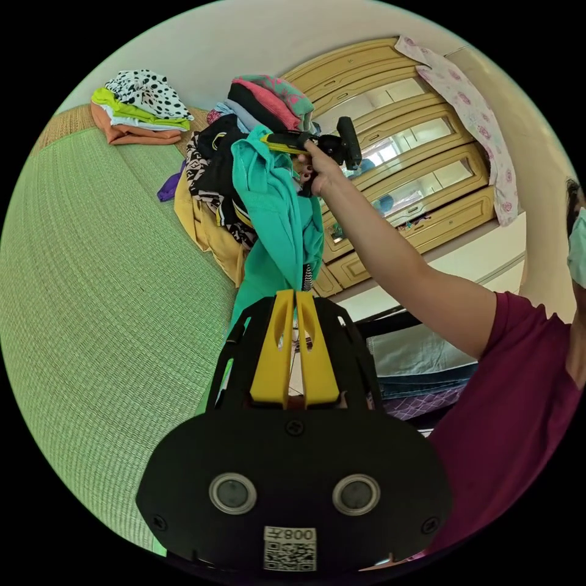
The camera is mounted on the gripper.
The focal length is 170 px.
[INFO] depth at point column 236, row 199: 13 inches
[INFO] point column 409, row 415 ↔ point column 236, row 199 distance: 39 inches
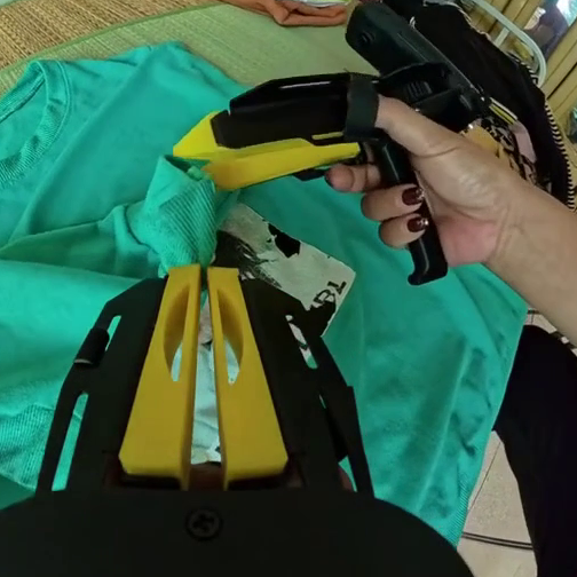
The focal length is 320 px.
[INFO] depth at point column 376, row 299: 12 inches
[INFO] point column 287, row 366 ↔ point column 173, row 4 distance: 29 inches
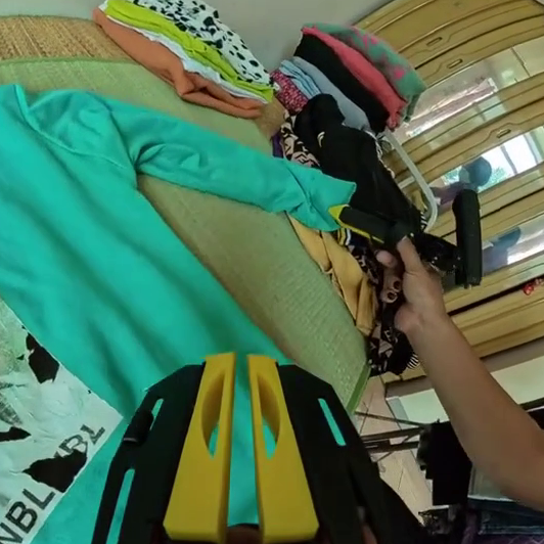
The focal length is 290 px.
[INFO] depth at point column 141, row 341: 8 inches
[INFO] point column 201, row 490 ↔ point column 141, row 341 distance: 7 inches
